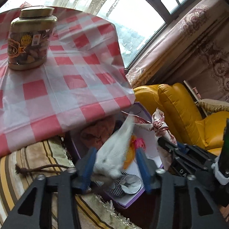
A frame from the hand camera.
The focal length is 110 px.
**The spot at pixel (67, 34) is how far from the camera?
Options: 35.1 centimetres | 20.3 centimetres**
35.1 centimetres

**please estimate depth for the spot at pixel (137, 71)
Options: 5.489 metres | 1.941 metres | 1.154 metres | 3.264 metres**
1.154 metres

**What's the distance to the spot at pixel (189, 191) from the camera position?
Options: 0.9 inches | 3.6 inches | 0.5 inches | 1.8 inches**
1.8 inches

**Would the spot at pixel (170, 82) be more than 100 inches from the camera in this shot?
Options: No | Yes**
No

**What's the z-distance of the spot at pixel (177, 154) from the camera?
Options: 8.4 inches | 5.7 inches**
5.7 inches

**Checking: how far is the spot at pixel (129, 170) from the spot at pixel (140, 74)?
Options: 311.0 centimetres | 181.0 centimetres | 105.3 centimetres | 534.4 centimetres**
105.3 centimetres

